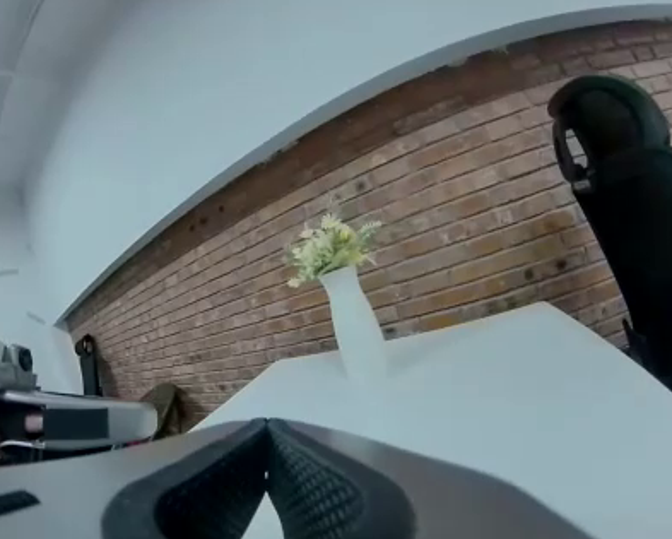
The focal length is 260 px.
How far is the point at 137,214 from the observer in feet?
3.204

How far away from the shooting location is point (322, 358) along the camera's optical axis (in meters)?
0.736

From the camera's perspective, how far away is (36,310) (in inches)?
60.99

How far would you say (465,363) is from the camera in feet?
1.521

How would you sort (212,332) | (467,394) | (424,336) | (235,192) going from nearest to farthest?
(467,394) < (424,336) < (235,192) < (212,332)

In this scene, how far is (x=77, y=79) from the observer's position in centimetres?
104.6

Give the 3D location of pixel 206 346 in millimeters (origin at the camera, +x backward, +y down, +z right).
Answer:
(-1111, 378, -621)

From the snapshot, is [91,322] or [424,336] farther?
[91,322]

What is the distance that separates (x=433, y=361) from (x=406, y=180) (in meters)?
0.531

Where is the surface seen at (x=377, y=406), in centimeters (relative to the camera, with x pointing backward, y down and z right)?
(-41.7, 23.0, 7.8)

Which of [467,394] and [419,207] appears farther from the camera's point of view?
[419,207]

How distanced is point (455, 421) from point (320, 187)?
0.760 metres

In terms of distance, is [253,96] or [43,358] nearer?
[253,96]

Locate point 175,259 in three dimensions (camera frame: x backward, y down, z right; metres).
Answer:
(-1.107, -0.062, -0.781)

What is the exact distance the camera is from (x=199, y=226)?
104.0 cm

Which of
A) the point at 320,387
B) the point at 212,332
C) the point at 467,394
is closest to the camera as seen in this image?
the point at 467,394

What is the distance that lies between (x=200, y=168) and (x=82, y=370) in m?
2.251

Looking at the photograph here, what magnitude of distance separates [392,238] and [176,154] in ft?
2.871

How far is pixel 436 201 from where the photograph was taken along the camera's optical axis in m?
0.777

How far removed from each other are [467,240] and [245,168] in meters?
0.768

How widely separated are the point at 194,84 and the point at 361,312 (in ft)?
3.431

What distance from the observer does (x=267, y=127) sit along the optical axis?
752 millimetres

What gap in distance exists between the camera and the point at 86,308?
153.2 cm
